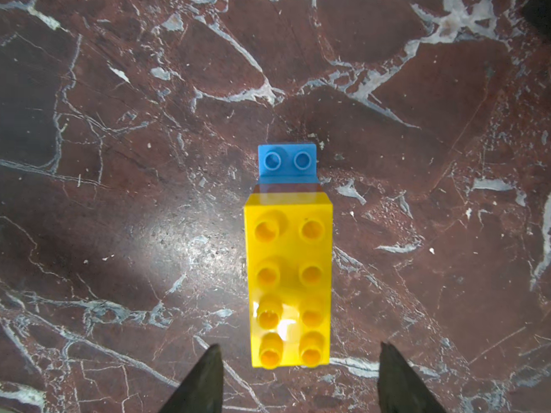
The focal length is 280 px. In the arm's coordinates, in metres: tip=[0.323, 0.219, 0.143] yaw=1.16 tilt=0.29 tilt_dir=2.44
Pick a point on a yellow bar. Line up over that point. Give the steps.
Yellow bar: pixel (291, 283)
Spot straight below the gripper: (299, 333)
Gap right in the image: about -0.003 m
Gap up in the image: about 0.019 m
Image right, in the arm's axes = (cos(yaw), sin(yaw)) = (cos(1.16), sin(1.16)) = (0.399, 0.917)
Image up, in the arm's axes = (-sin(yaw), cos(yaw)) = (-0.917, 0.399)
Move = gap right * image right + gap up * image up = -0.003 * (0.399, 0.917) + 0.019 * (-0.917, 0.399) = (-0.019, 0.005) m
New position = tip + move = (0.323, 0.219) + (-0.019, 0.005) = (0.304, 0.224) m
Distance to move = sqrt((-0.019)^2 + 0.005^2) = 0.01965 m
Lined up already (within 0.02 m)? 0.01965 < 0.02, so yes
